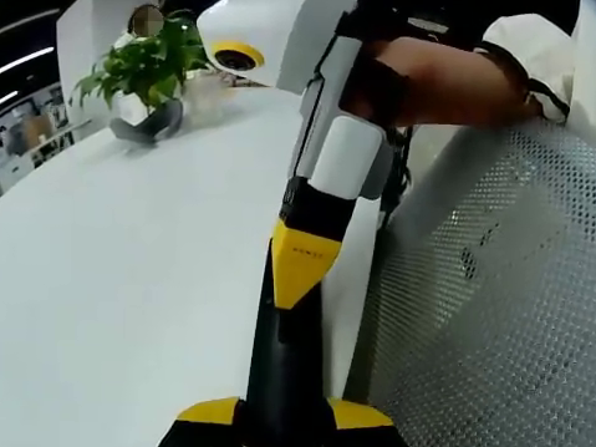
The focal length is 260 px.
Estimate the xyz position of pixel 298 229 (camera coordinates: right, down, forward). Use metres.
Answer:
(0.000, 0.003, 0.105)

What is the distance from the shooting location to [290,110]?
708mm

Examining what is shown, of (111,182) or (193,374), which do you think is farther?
(111,182)

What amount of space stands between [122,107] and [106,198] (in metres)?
0.41

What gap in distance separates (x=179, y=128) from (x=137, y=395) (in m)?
0.59

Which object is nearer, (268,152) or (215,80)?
(268,152)

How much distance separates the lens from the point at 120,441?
0.263 feet

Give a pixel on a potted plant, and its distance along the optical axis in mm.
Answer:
[146, 71], 456 mm

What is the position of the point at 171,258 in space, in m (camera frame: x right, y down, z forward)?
(-0.107, 0.027, 0.203)

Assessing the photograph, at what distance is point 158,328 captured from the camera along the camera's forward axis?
0.15 m

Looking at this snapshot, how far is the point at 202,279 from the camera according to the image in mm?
185

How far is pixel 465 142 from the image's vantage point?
16.1cm

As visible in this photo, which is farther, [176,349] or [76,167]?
[76,167]

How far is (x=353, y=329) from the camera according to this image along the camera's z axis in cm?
15.1

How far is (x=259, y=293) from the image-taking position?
0.18m

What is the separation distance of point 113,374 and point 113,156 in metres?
0.53

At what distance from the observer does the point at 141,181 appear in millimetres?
338

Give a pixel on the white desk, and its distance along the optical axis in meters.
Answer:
(112, 296), 0.165 meters

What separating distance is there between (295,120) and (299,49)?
51.9cm
